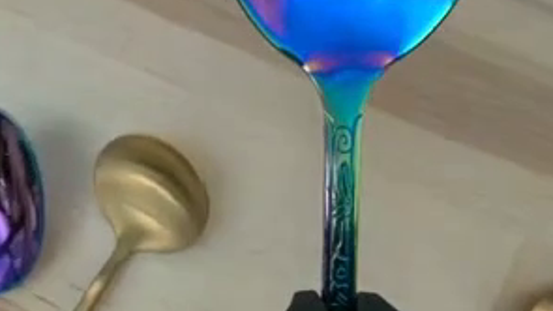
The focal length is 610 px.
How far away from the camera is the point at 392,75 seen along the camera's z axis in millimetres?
194

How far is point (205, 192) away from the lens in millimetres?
184

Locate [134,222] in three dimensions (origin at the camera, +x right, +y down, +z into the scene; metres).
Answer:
(-0.043, 0.020, 0.186)

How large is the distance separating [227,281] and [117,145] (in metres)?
0.055

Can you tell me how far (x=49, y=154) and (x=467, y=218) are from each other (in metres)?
0.137

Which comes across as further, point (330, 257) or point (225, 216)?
point (225, 216)

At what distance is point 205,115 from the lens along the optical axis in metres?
0.200

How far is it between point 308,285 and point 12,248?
0.092 m

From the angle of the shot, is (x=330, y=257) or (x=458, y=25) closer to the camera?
(x=330, y=257)

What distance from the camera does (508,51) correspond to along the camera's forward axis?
19.1 centimetres

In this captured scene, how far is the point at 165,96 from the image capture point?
20.1 cm

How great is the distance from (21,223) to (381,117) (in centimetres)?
11.5

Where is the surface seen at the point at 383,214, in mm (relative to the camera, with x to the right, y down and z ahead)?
(34, 19, 192)

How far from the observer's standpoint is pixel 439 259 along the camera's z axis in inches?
7.48

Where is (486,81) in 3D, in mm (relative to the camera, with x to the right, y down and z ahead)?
(66, -23, 192)

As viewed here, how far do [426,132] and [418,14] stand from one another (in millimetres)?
101

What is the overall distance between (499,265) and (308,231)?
0.061m

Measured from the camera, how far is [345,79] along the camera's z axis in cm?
9.9

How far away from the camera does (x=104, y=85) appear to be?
20.4cm

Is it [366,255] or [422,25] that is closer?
[422,25]

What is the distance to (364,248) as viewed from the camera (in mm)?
192
